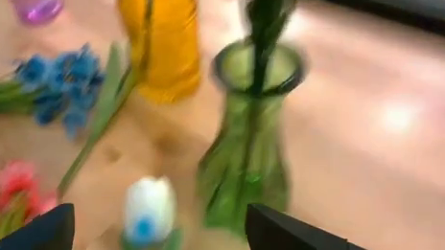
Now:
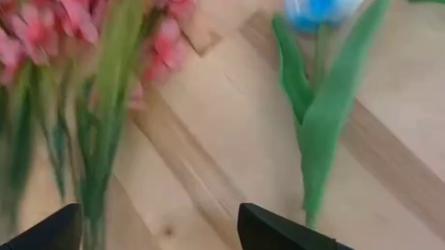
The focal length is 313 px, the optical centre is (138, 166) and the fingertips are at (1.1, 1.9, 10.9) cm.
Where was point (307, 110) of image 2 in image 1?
out of view
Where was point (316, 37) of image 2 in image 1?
out of view
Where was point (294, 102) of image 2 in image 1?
out of view
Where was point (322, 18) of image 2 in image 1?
[149, 240]
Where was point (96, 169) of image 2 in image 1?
out of view
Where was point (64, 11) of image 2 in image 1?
out of view
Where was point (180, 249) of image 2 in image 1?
out of view
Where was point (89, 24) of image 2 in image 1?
out of view
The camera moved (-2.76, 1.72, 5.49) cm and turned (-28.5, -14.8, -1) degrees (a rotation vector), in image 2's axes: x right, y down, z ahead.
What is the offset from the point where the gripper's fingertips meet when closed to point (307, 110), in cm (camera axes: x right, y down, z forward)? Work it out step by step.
Match in image 1: out of view, so can't triangulate
Depth by eye ≈ 15.2 cm
Right of the camera = (x − centre x) × depth ÷ focal length = (307 − 138) × 15.2 ÷ 313 = 8.2 cm
Down from the camera = (y − centre y) × depth ÷ focal length = (110 − 166) × 15.2 ÷ 313 = -2.7 cm
Offset = (right, down, depth) − fingertips = (8.2, -2.7, 15.2) − (1.1, 1.9, 10.9) = (7.1, -4.6, 4.3) cm
Between the fingers? no
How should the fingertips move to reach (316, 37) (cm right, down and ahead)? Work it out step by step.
Match in image 1: out of view, so can't triangulate
Depth by eye ≈ 15.9 cm
Right of the camera ≈ 9.2 cm
Down from the camera ≈ -6.6 cm
Offset = (right, down, depth) − fingertips = (9.2, -6.6, 15.9) − (1.1, 1.9, 10.9) = (8.1, -8.5, 5.0) cm
Between the fingers? no
